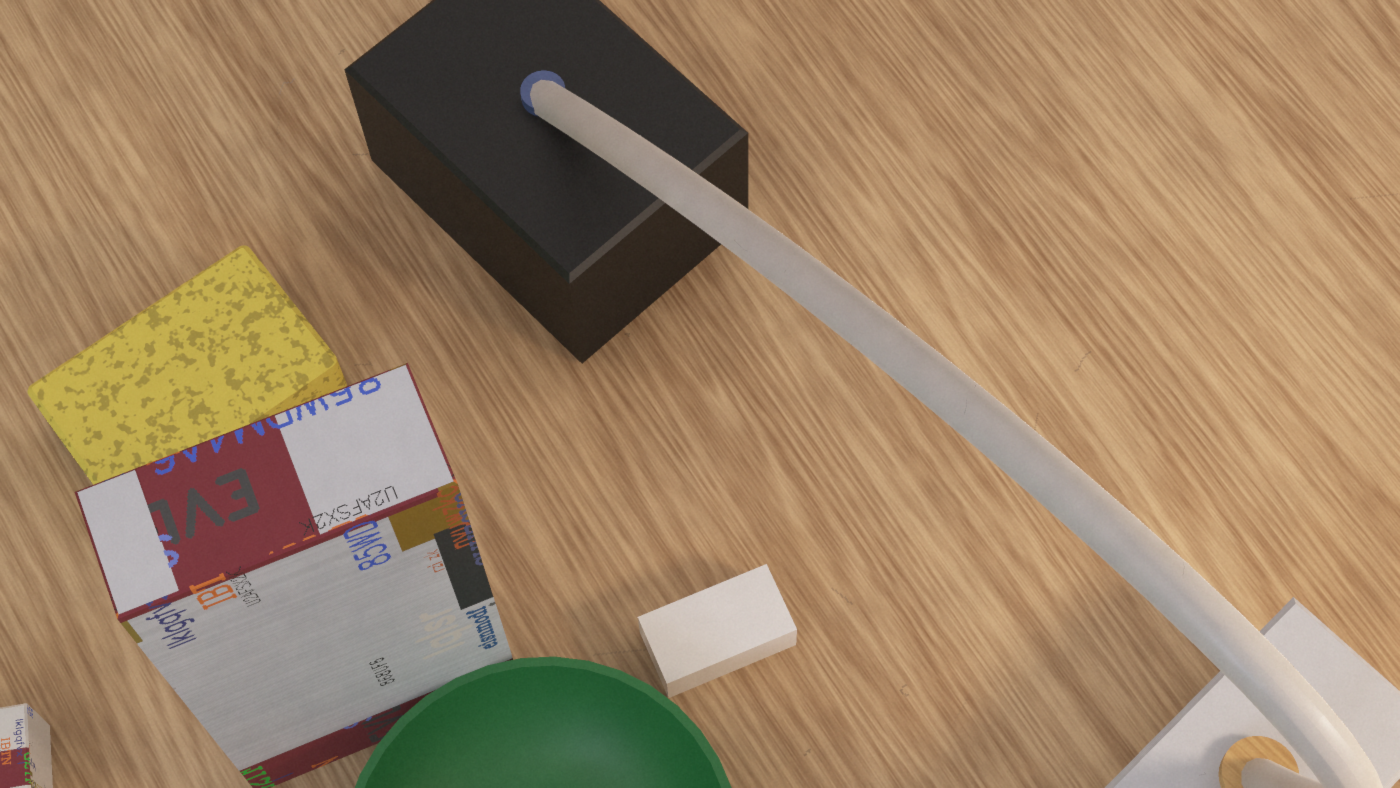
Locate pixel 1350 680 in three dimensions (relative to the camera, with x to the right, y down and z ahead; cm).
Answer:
(19.8, 8.7, 69.4)

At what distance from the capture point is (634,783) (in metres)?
0.73

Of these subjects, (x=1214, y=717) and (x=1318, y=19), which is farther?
(x=1318, y=19)

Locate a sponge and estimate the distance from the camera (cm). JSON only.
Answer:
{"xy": [187, 370], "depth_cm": 76.6}

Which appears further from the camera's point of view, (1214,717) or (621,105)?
(621,105)

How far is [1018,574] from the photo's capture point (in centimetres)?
76.3

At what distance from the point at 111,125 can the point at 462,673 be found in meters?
0.27

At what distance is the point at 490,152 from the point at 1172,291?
24.6 centimetres

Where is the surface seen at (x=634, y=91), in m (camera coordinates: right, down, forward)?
(-0.022, -0.102, 0.766)

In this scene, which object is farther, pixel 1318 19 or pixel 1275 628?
pixel 1318 19

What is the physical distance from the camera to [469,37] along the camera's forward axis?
77.6 cm

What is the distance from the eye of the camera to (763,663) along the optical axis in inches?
29.63

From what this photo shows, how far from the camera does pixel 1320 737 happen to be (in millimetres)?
522

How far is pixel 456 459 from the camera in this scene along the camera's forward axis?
0.78 m

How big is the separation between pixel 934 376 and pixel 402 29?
287 mm

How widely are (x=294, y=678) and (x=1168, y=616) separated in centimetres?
26.4

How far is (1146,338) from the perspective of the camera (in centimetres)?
79.8

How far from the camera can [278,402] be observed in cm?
76.2
